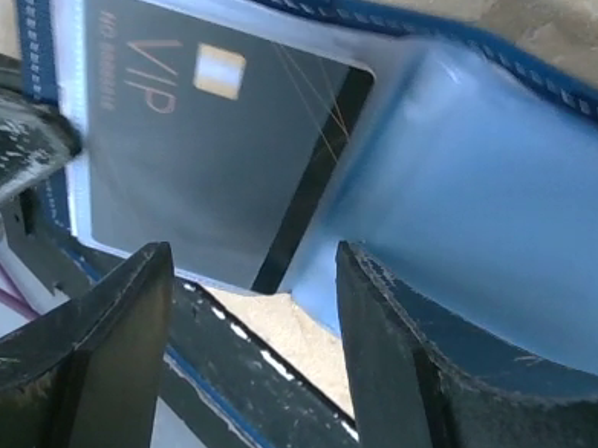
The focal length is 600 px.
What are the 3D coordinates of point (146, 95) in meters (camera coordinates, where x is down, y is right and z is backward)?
(-0.027, -0.032, -0.122)

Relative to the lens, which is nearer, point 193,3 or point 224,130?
point 193,3

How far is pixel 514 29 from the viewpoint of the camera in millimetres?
134

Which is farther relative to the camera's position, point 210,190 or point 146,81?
point 210,190

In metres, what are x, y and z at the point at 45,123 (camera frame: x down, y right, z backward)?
(-0.022, -0.056, -0.127)

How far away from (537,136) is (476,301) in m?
0.039

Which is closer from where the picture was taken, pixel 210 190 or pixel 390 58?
pixel 390 58

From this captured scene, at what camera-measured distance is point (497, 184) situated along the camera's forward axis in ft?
0.390

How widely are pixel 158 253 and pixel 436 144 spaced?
6.4cm

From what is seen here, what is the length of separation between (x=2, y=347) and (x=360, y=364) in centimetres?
6.5

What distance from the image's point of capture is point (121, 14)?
0.106 meters

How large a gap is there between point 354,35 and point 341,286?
59 mm

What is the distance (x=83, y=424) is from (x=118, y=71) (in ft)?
0.229

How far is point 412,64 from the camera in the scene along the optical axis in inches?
4.52

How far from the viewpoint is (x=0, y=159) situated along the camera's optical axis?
140mm

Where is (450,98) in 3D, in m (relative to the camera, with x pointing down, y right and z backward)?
(-0.024, 0.028, -0.114)

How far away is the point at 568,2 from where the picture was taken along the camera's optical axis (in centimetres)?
12.5

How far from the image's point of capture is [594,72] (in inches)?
5.05

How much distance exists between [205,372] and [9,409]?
0.269m

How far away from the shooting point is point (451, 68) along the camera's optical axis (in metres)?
0.114

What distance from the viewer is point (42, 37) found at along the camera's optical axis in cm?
11.4
